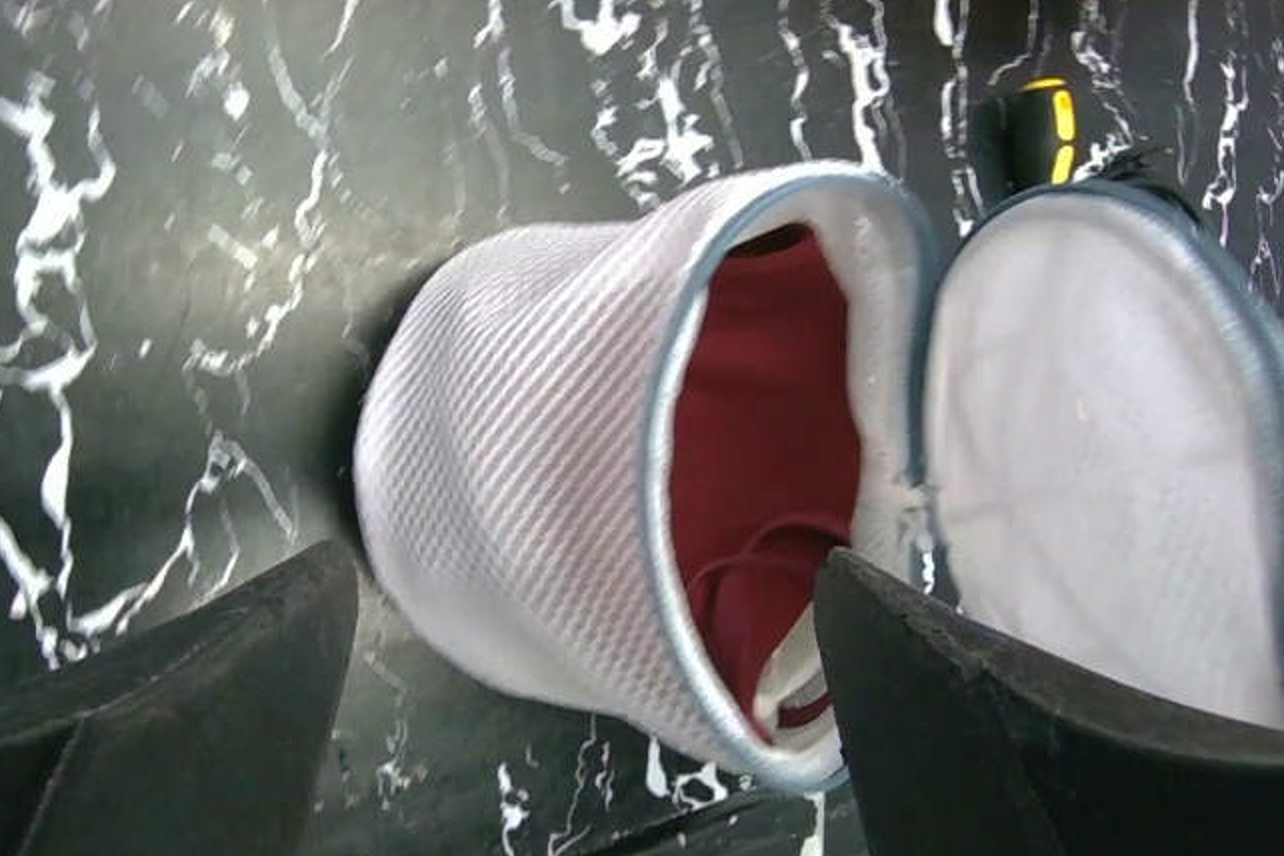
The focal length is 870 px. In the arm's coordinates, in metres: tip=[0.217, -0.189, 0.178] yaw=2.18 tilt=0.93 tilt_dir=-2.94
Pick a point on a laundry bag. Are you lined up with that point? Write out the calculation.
Laundry bag: pixel (709, 391)
Going straight down, the gripper lands at: (429, 509)
Offset right in the image ≈ 0.093 m
Offset up in the image ≈ 0.032 m
Image right, in the arm's axes = (cos(yaw), sin(yaw)) = (cos(2.18), sin(2.18)) = (-0.572, 0.820)
Image up, in the arm's axes = (-sin(yaw), cos(yaw)) = (-0.820, -0.572)
Move = offset right × image right + offset up × image up = 0.093 × (-0.572, 0.820) + 0.032 × (-0.820, -0.572) = (-0.079, 0.058) m
New position = tip + move = (0.217, -0.189) + (-0.079, 0.058) = (0.138, -0.131) m
Distance to move = √((-0.079)² + 0.058²) = 0.098 m
Lined up (within 0.02 m)? 0.098 ≥ 0.02, so no
